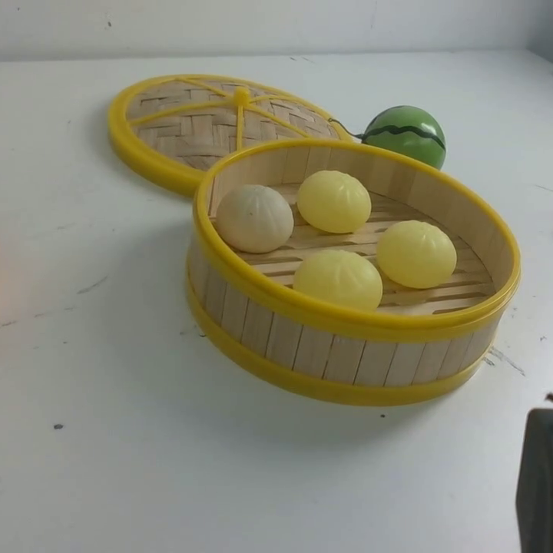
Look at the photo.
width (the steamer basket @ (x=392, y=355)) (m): 0.188
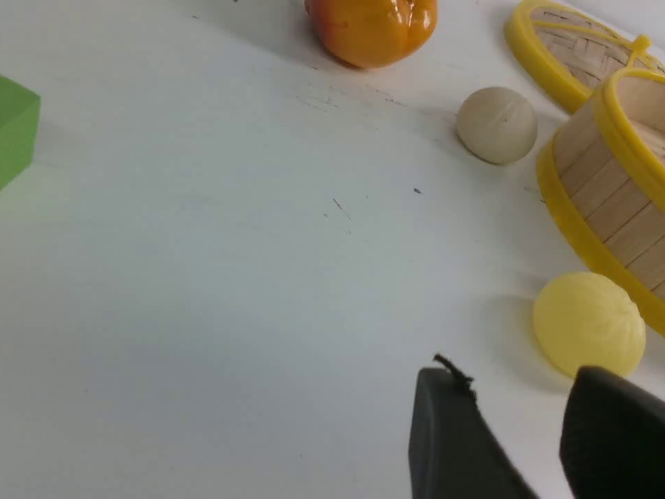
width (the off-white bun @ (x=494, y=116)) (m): 0.049
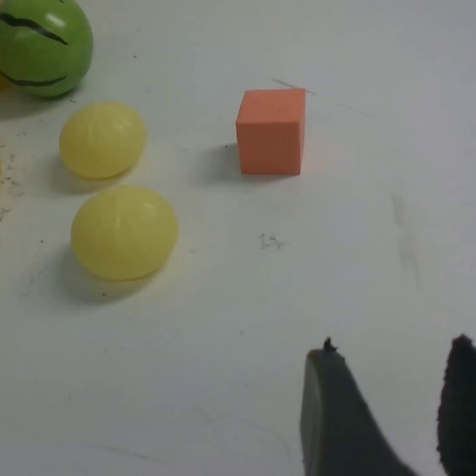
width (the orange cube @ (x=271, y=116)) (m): 0.035
